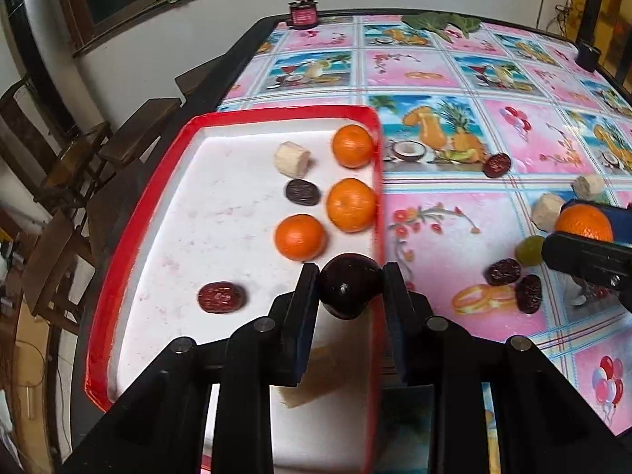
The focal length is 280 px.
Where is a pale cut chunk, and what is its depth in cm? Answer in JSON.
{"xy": [291, 158], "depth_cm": 21.9}
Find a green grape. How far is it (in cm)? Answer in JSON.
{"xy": [528, 251], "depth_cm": 17.0}
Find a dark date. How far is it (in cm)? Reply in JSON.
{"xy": [302, 192], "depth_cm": 20.8}
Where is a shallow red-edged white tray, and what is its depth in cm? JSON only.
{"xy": [137, 219], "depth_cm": 19.0}
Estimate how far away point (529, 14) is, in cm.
101.5
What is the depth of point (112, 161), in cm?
76.7
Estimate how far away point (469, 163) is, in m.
0.246
